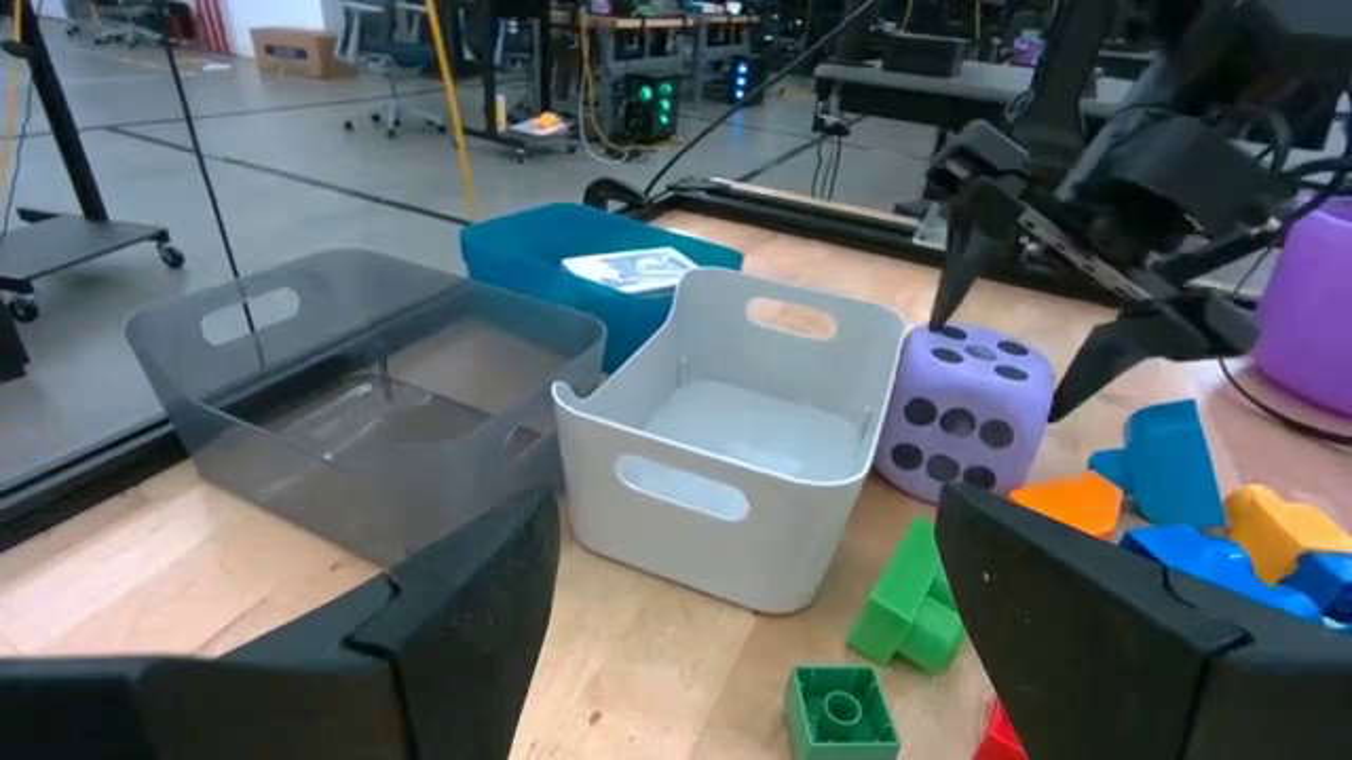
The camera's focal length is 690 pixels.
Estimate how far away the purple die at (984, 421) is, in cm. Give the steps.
Actual size ~ 7.7 cm
Edges: (892, 398), (1041, 436)
Size in the image = sqrt((1041 - 892)**2 + (436 - 398)**2) = 154 px
Depth = focal length * actual size / size in the image = 690 * 7.7 / 154 = 34.5 cm
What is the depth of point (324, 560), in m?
0.309
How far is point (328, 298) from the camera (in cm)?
40.8
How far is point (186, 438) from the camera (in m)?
0.332
